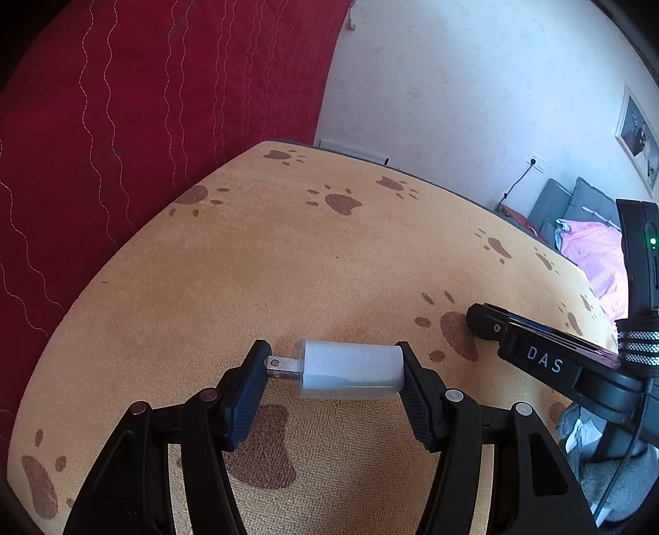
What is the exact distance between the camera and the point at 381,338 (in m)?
0.155

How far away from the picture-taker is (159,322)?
0.410 feet

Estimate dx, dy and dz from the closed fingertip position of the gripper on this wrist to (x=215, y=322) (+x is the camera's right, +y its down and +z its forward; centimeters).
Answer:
(-6.6, -1.0, 0.6)

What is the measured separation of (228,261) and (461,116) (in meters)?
1.534

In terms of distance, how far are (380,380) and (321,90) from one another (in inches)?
53.35

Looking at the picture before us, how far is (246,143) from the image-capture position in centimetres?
38.9

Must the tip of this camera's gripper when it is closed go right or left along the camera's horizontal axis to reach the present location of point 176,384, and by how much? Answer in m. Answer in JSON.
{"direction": "left", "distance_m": 0.079}

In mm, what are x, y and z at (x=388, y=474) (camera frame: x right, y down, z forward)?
(29, 96, 96)

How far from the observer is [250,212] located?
0.219m

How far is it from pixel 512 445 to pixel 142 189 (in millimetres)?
287

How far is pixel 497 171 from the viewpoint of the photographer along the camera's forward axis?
123.7 cm

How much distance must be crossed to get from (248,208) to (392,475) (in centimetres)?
23.4

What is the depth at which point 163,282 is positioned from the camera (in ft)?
0.476

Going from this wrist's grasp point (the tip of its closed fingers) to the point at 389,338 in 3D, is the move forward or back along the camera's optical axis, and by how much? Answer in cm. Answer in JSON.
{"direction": "forward", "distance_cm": 2.6}

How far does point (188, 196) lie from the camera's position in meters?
0.219

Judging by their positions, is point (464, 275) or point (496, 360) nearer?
point (496, 360)

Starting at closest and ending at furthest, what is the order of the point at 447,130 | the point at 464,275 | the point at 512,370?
the point at 512,370, the point at 464,275, the point at 447,130

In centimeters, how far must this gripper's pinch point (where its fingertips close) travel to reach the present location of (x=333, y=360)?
3.3

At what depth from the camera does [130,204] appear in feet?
0.532

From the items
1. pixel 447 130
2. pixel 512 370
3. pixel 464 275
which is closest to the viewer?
pixel 512 370

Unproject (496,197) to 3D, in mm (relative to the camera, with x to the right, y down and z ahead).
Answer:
(1092, -535, 1340)

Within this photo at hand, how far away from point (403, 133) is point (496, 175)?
0.657m

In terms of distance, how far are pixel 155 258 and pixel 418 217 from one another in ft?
0.890

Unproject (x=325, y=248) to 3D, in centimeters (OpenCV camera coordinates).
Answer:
(-0.3, -2.5, 20.4)

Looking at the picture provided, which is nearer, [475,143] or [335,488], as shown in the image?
[335,488]

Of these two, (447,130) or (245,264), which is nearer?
(245,264)

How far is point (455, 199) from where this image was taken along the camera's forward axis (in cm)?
36.7
